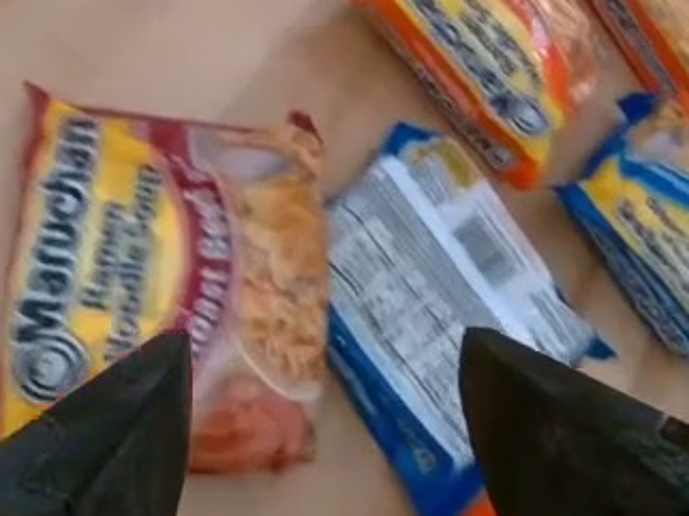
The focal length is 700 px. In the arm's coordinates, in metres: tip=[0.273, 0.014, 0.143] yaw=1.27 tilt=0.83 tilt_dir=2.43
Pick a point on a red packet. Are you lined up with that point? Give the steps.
Red packet: pixel (155, 283)
Spot straight below the gripper: (130, 454)
Offset right in the image ≈ -0.005 m (measured in the arm's xy plane; from this camera angle, the point appears right of the landing spot)
Offset up in the image ≈ 0.047 m
Image right, in the arm's axes = (cos(yaw), sin(yaw)) = (cos(1.27), sin(1.27)) = (0.296, 0.955)
Image up, in the arm's axes = (-sin(yaw), cos(yaw)) = (-0.955, 0.296)
Move = offset right × image right + offset up × image up = -0.005 × (0.296, 0.955) + 0.047 × (-0.955, 0.296) = (-0.046, 0.009) m
Goal = tip + move = (0.273, 0.014) + (-0.046, 0.009) = (0.227, 0.023) m
Distance to move = √((-0.046)² + 0.009²) = 0.047 m
Lined up (within 0.02 m)? 0.047 ≥ 0.02, so no
